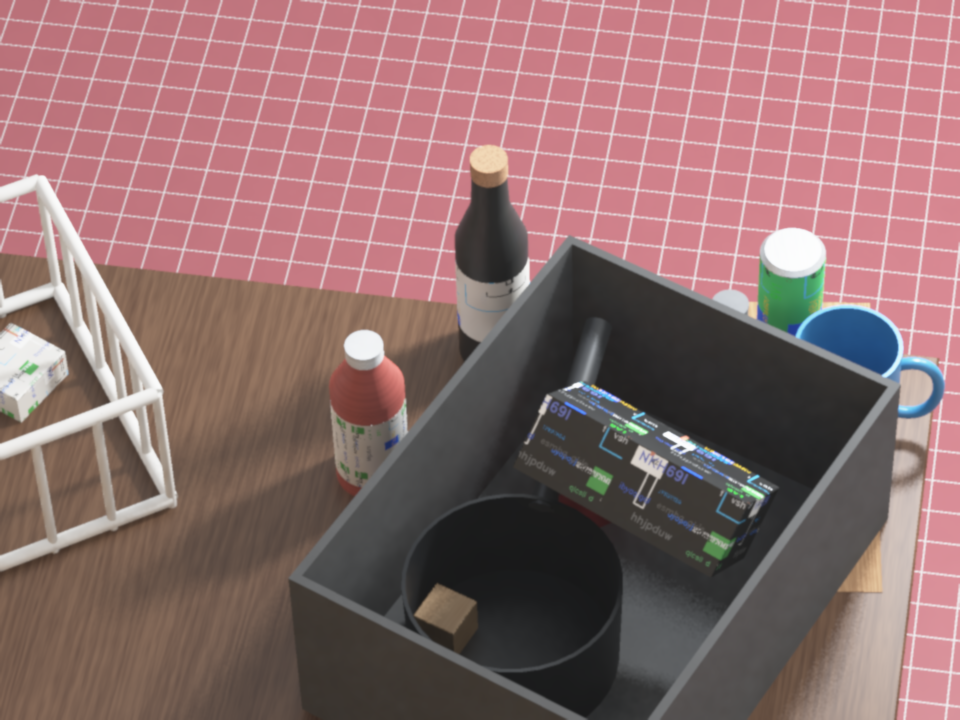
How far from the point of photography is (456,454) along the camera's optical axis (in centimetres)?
298.3

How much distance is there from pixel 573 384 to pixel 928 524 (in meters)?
0.933

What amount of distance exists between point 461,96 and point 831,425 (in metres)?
1.326

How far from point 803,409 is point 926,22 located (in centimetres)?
138.5

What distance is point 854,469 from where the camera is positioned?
289.8 cm

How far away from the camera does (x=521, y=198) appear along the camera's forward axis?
413.1 centimetres

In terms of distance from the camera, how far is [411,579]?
9.597ft

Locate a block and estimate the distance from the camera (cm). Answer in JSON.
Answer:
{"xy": [448, 618], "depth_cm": 293.8}

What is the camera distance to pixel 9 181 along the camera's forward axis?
416.6 centimetres

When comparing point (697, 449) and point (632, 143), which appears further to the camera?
point (632, 143)

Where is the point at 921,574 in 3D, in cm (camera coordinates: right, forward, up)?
(44.3, 379.0, -21.5)

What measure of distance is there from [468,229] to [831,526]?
387 millimetres

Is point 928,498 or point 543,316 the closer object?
point 543,316

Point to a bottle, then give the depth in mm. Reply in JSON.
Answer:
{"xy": [365, 410], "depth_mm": 2985}

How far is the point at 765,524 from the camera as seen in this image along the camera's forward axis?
3.040m

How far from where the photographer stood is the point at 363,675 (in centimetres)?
284.7

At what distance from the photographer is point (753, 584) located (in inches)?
110.02

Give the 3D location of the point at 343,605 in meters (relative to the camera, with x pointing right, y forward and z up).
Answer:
(-0.101, 2.791, -0.181)

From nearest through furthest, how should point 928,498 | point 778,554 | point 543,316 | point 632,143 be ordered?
point 778,554 < point 543,316 < point 928,498 < point 632,143
